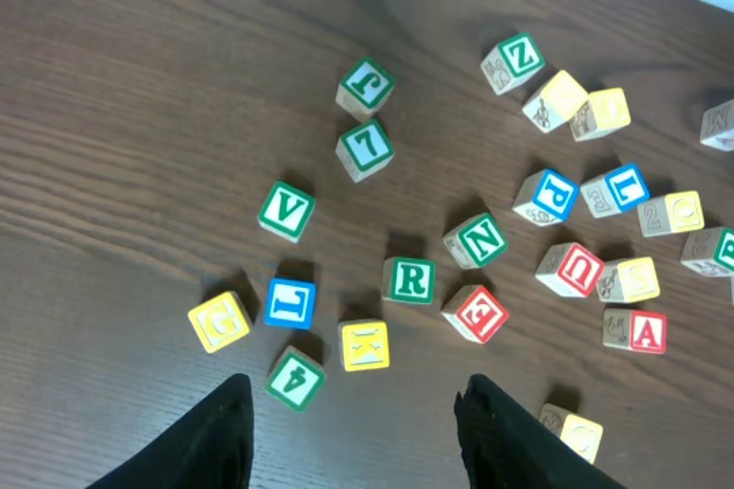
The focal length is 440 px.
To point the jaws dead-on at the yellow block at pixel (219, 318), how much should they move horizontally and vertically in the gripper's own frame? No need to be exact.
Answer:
Left: 0.09 m; down: 0.09 m.
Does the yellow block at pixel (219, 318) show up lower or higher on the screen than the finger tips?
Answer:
Higher.
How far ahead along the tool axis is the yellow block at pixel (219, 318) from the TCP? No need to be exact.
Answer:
0.16 m.
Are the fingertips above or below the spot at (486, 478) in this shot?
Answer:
Above.
